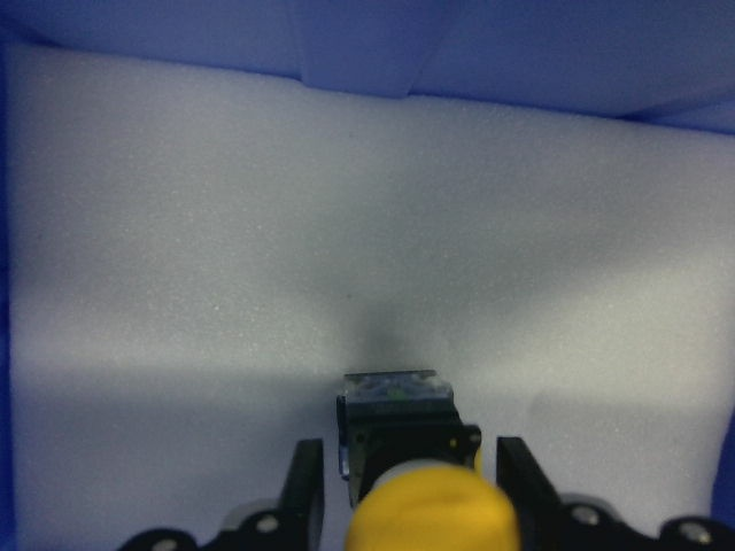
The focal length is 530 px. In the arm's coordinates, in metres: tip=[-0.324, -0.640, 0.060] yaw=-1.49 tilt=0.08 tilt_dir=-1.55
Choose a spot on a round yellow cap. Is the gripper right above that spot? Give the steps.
Round yellow cap: pixel (432, 507)
Going straight down, the gripper lands at: (396, 428)
Gap right in the picture ≈ -0.003 m
Gap up in the picture ≈ 0.015 m (as if seen from straight overhead; perspective puts the point's pixel below the landing spot)
Picture right, in the arm's axes = (cos(yaw), sin(yaw)) = (cos(-1.49), sin(-1.49)) = (0.081, -0.997)
Picture up, in the arm's axes = (-sin(yaw), cos(yaw)) = (0.997, 0.081)
Move = gap right * picture right + gap up * picture up = -0.003 * (0.081, -0.997) + 0.015 * (0.997, 0.081) = (0.015, 0.004) m
New position = tip + move = (-0.324, -0.640) + (0.015, 0.004) = (-0.309, -0.636) m
Distance to move = sqrt(0.015^2 + 0.004^2) = 0.016 m
Lined up (within 0.02 m)? 0.016 < 0.02, so yes
